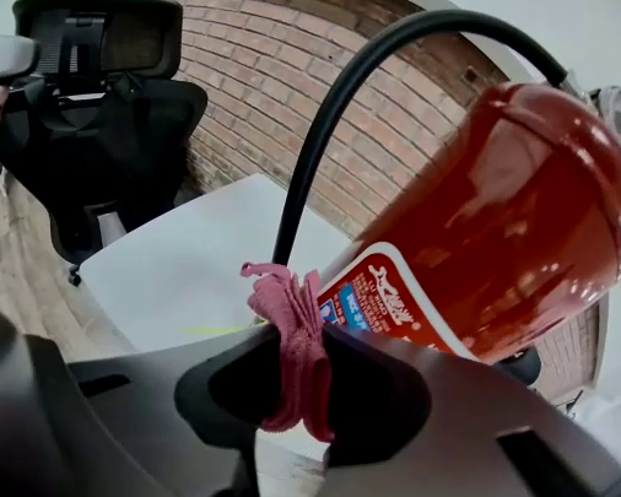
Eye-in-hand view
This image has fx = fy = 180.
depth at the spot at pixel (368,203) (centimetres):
57.4
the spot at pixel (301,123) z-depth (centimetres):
50.3
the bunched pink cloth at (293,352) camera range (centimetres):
9.8
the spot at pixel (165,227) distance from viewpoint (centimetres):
32.7
